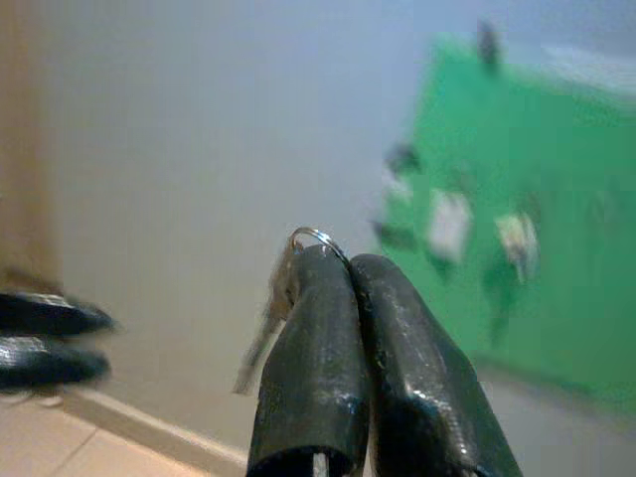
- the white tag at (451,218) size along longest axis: 0.102 m
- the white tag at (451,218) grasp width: 0.054 m
